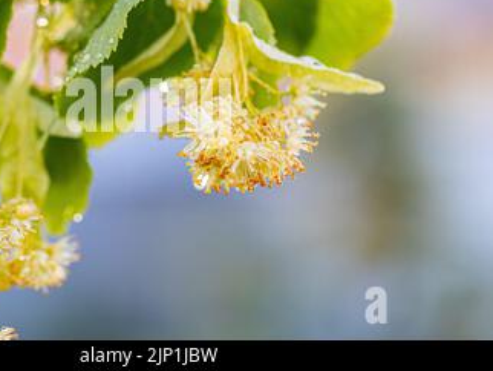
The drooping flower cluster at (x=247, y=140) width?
4.0 cm
